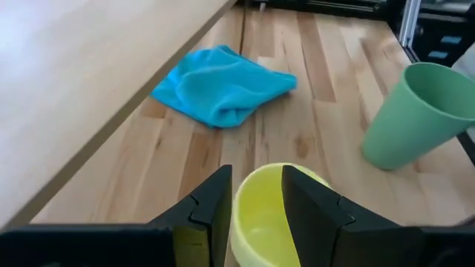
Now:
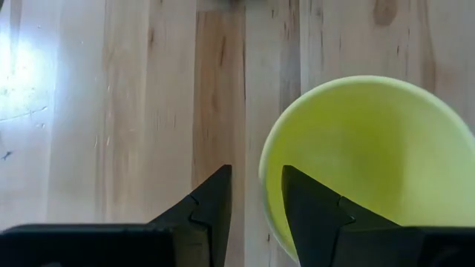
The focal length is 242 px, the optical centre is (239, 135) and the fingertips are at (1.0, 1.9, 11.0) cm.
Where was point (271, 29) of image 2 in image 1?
[237, 150]
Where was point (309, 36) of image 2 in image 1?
[260, 157]
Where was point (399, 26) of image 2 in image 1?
[310, 159]
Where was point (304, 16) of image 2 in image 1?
[258, 146]
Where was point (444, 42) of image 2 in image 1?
[335, 172]
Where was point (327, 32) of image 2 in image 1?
[271, 156]
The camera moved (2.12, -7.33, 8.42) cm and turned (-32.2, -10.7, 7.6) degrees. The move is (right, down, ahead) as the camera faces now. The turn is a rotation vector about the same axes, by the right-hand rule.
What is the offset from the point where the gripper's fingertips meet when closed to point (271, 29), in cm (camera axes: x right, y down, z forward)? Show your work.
In image 1: (237, 150)
Lens distortion: small
With the camera's turn undone = (237, 150) rotated by (32.2, 10.7, -7.6) degrees = (279, -2)
Shift in y = -2 − 29 = -31 px
Pixels from centre = -2 − 135 = -137 px
Depth = (focal length × move down − pixels from centre × move ahead) ÷ shift = (242 × (-7.33) − (-137) × 8.42) ÷ (-31) = (-1773.86 − (-1153.54)) ÷ (-31) = -620.32 ÷ (-31) = 20.0 cm
Right of the camera ≈ 2.7 cm
Down from the camera ≈ -8.9 cm
From the fingertips = (right, down, depth) − fingertips = (2.7, -8.9, 20.0) − (1.0, 1.9, 11.0) = (1.7, -10.8, 9.0) cm
Between the fingers? no
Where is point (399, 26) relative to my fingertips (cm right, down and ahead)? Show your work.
In image 1: (310, 159)
Lens distortion: small, but the shift is too small to rely on once the turn is undone
Depth ≈ 19.6 cm
Right of the camera ≈ 13.2 cm
Down from the camera ≈ -9.0 cm
From the fingertips = (right, down, depth) − fingertips = (13.2, -9.0, 19.6) − (1.0, 1.9, 11.0) = (12.2, -10.9, 8.6) cm
Between the fingers? no
